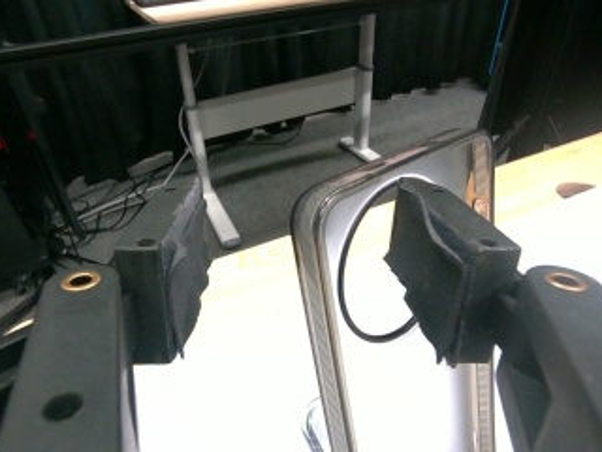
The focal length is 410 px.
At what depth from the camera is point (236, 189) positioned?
1.72 meters

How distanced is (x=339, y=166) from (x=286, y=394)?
5.382 ft

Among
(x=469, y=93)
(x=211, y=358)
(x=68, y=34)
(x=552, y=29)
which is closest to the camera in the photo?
(x=211, y=358)

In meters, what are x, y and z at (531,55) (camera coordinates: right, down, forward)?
(0.719, -0.534, 1.325)

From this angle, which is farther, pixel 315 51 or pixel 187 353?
pixel 315 51

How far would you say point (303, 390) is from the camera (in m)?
0.25

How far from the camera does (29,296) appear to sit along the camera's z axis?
4.173 feet

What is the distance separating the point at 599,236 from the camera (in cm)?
35.0

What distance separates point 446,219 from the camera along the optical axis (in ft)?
0.29

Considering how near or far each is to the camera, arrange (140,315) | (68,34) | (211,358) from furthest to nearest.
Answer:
(68,34)
(211,358)
(140,315)

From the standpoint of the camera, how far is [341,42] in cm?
201.1

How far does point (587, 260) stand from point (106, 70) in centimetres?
180.4

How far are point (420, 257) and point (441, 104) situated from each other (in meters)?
2.47

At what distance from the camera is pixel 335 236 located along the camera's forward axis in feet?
0.34

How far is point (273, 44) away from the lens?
186.2 cm

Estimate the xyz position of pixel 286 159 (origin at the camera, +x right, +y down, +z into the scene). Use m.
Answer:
(-0.070, -0.314, 1.926)

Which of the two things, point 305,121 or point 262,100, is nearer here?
point 262,100

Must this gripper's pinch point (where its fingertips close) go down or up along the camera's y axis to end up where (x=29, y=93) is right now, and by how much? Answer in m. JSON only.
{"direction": "up", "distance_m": 0.356}

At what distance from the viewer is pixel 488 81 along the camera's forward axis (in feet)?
8.15

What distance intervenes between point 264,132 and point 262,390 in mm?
1965

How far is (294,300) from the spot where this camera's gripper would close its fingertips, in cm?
20.2

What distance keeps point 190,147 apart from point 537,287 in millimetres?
1601

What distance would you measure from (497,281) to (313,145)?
1983 mm

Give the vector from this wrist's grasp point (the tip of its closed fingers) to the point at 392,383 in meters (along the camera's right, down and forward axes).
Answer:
(0.028, 0.050, 0.027)

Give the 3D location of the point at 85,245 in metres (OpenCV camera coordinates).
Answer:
(-0.818, 0.075, 1.491)

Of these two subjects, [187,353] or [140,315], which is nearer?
[140,315]

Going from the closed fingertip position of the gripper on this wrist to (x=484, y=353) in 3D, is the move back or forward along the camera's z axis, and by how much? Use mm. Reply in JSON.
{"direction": "back", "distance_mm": 25}
